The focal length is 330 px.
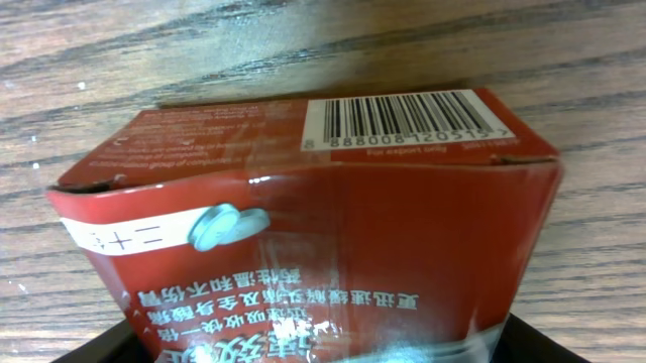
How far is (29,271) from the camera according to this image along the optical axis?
0.104 metres

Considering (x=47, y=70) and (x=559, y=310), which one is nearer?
(x=47, y=70)

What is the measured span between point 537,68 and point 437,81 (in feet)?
0.061

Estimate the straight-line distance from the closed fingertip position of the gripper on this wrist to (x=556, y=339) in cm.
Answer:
7.7

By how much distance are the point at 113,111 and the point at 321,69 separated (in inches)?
1.88

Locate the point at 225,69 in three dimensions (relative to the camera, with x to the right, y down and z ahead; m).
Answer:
(-0.019, -0.023, 0.066)

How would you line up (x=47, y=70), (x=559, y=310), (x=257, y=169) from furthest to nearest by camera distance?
(x=559, y=310) → (x=47, y=70) → (x=257, y=169)

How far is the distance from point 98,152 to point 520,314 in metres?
0.116

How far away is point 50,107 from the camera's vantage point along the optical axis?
0.241 ft

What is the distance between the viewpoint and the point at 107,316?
0.114 meters

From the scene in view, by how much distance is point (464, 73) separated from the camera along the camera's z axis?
0.064 meters

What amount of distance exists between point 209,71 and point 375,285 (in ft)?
0.173

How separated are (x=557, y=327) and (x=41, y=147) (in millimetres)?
153

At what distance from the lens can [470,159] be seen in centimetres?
4.4

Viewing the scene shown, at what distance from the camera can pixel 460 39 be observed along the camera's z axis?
0.061 m

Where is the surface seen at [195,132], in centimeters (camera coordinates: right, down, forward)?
(-2.2, -0.9, 5.9)

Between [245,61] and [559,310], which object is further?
[559,310]

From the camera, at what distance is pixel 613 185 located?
0.074 meters

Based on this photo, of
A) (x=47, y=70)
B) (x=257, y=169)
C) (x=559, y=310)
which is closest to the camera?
(x=257, y=169)

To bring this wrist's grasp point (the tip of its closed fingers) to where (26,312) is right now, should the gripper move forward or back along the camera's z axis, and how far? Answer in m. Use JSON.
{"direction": "forward", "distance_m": 0.021}

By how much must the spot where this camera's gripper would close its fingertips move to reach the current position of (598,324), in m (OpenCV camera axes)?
(0.084, 0.009, 0.003)

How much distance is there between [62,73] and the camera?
69 mm

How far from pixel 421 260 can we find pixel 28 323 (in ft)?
0.478

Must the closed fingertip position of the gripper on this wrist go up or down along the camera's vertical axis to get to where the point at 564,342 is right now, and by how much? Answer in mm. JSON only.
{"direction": "down", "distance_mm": 17}

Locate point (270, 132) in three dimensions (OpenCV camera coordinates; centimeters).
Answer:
(-0.8, -0.8, 5.5)

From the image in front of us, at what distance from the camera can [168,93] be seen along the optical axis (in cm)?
7.0

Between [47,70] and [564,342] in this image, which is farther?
[564,342]
